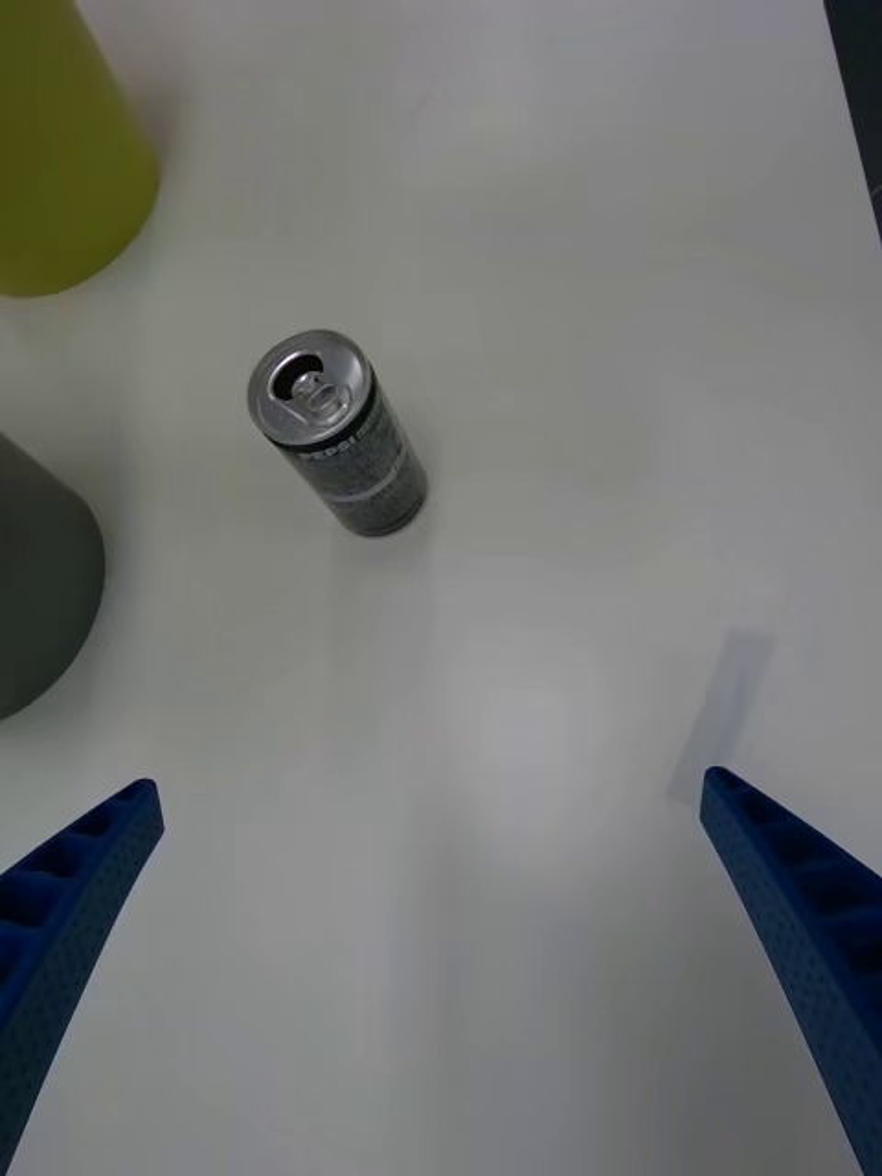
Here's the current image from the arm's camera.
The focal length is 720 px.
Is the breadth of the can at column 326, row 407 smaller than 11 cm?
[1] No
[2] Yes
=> 2
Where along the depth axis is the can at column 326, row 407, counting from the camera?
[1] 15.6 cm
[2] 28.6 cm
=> 2
